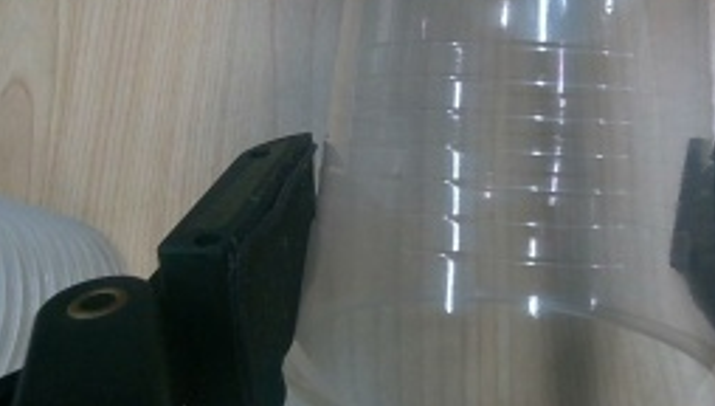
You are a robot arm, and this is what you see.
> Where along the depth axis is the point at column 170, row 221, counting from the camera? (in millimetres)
195 mm
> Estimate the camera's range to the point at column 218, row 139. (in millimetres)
196 mm
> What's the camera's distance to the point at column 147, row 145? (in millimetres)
204 mm
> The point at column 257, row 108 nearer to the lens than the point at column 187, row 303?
no
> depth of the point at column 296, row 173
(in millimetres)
93 mm
